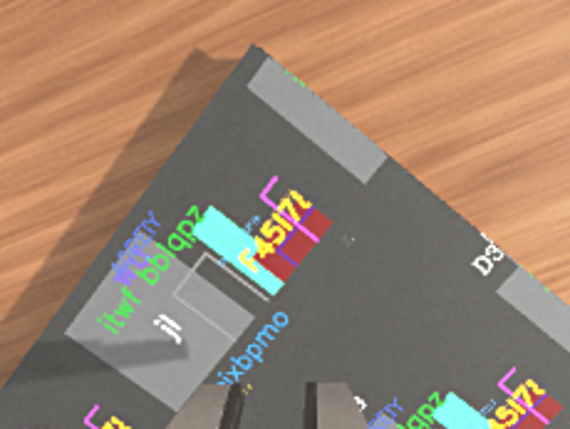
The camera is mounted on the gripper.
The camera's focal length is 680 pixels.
What's the distance from my viewpoint to the book at (469, 407)? Answer in cm. Tell me briefly.
=> It's about 16.1 cm away.
Can you estimate how far the book at (469, 407) is from the surface at (410, 283)? Answer in cm. Tell me briefly.
=> 3.6 cm
How far is the surface at (244, 291) away from the surface at (211, 219)? Answer in cm. Tell me briefly.
=> Straight line: 1.8 cm.
